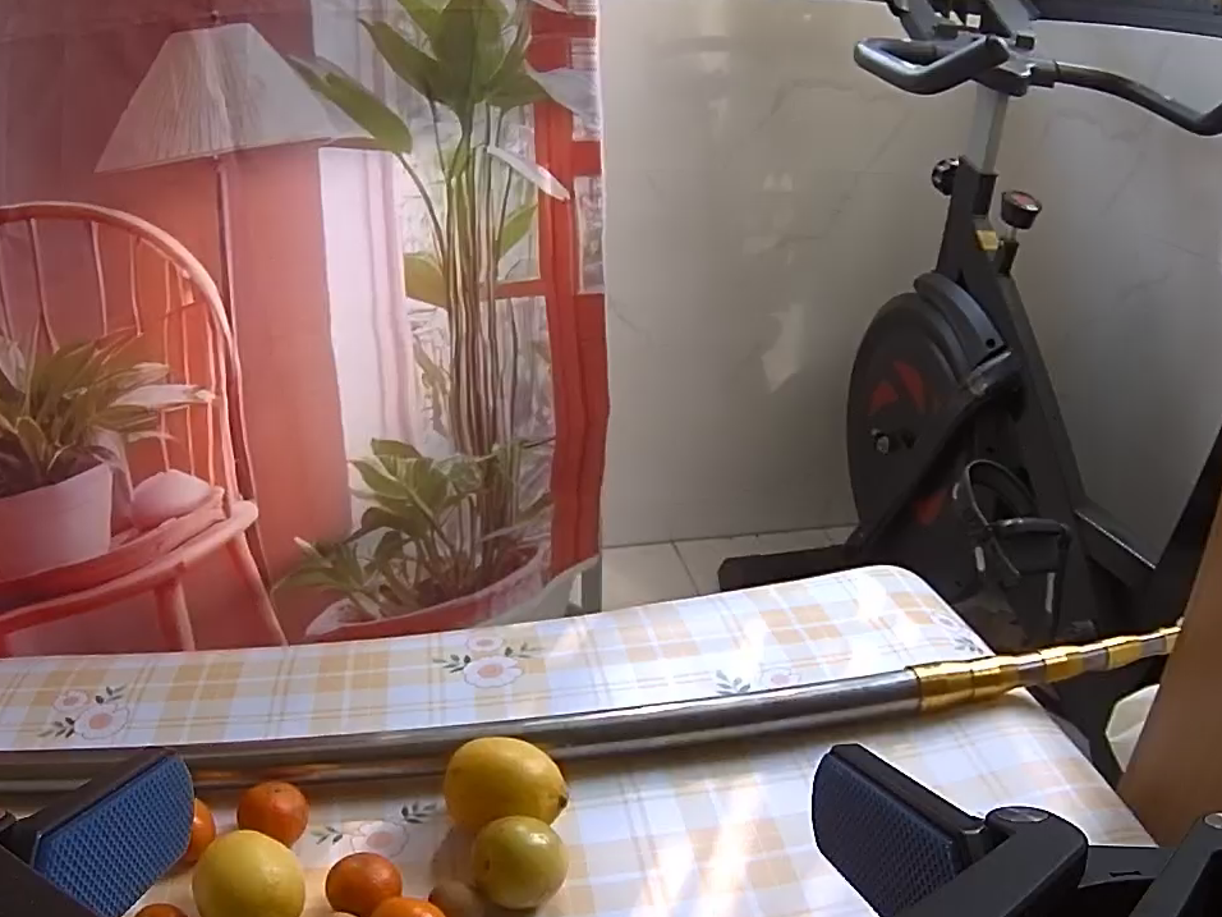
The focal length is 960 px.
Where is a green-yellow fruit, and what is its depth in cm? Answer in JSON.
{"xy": [518, 862], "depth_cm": 46.5}
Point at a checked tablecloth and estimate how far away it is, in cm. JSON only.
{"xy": [739, 904], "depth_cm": 47.0}
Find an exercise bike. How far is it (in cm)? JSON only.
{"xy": [969, 380], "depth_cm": 121.3}
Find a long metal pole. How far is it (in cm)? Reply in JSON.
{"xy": [675, 725], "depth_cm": 57.6}
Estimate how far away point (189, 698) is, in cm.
66.3
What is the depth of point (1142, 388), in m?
1.223
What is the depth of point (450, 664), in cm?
69.2
